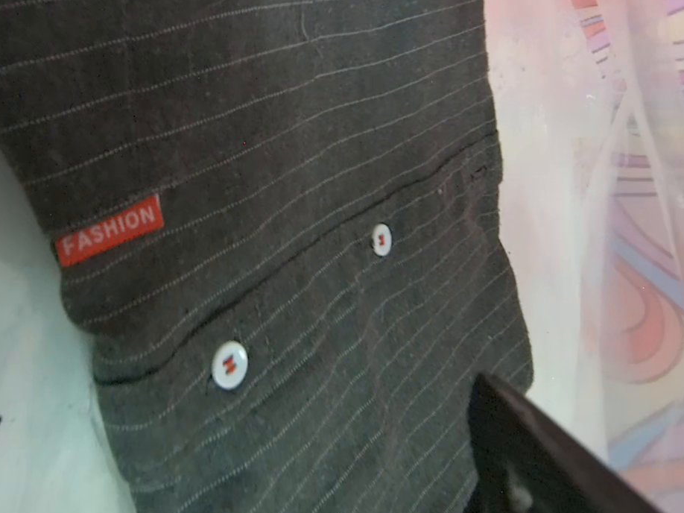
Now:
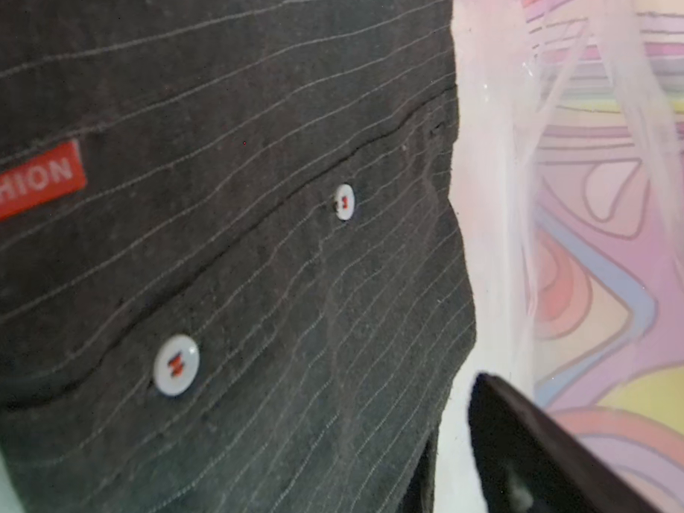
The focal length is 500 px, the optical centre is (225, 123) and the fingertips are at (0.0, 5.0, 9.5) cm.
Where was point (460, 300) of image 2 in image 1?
[513, 338]
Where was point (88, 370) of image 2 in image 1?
[164, 360]
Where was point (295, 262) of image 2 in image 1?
[332, 290]
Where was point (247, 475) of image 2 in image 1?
[293, 467]
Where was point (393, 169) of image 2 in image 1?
[431, 211]
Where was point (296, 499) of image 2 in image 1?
[341, 501]
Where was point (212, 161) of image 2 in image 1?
[256, 206]
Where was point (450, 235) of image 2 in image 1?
[501, 274]
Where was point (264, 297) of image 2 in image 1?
[303, 317]
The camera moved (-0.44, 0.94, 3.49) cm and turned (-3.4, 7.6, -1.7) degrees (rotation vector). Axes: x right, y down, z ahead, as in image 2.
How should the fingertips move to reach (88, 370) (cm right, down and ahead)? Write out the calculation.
Same point in image 1: (164, 360)
Lens distortion: small, but non-square pixels can throw off triangulation
Estimated depth ≈ 10.3 cm
Right of the camera ≈ -2.8 cm
Down from the camera ≈ 4.8 cm
From the fingertips = (right, down, depth) − fingertips = (-2.8, 4.8, 10.3) − (0.0, 5.0, 9.5) = (-2.8, -0.2, 0.8) cm
Is that point where the fingertips would close? maybe
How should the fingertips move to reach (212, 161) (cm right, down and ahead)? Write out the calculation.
Same point in image 1: (256, 206)
Lens distortion: small, but non-square pixels can throw off triangulation
Estimated depth ≈ 12.9 cm
Right of the camera = (x − centre x) × depth ÷ focal length = (212 − 225) × 12.9 ÷ 500 = -0.3 cm
Down from the camera = (y − centre y) × depth ÷ focal length = (161 − 123) × 12.9 ÷ 500 = 1.0 cm
From the fingertips = (right, down, depth) − fingertips = (-0.3, 1.0, 12.9) − (0.0, 5.0, 9.5) = (-0.3, -4.0, 3.4) cm
Is that point where the fingertips would close? no
